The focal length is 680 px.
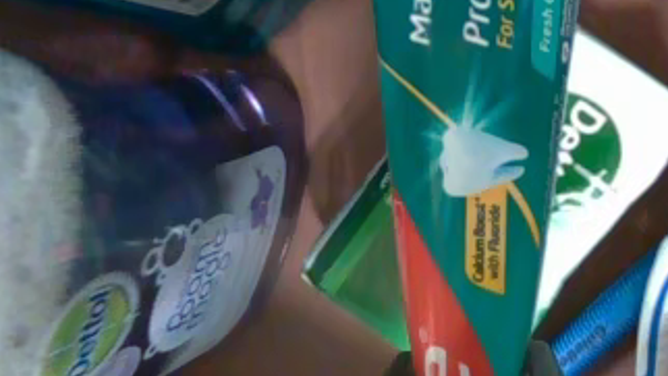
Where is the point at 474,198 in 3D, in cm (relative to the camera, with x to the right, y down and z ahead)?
(1.5, 0.1, 6.8)

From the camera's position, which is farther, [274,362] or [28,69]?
[274,362]

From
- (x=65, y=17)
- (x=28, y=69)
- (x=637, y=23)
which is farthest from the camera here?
(x=637, y=23)

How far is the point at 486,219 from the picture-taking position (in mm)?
69

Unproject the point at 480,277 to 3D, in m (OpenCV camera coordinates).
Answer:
(0.016, 0.009, 0.070)

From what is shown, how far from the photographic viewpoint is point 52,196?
0.112m

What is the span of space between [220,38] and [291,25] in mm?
26

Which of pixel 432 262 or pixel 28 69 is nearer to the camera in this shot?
pixel 432 262

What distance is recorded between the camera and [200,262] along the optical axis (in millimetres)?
152

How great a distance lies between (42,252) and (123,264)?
0.70 inches

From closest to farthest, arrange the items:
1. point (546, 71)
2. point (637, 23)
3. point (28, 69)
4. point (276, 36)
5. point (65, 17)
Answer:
1. point (546, 71)
2. point (28, 69)
3. point (65, 17)
4. point (637, 23)
5. point (276, 36)

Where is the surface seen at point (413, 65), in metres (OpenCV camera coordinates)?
(0.008, -0.012, 0.067)

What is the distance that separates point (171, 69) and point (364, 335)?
90mm

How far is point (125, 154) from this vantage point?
0.127m

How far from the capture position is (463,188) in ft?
0.225

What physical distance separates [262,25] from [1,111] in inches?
3.48

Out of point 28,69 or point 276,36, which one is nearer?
point 28,69

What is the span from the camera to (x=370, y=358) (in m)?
0.197

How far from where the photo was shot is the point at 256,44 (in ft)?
0.632

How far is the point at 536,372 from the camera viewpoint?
0.073 meters

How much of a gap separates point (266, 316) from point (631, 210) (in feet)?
0.359

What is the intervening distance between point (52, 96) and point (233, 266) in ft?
0.223

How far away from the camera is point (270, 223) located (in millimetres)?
180
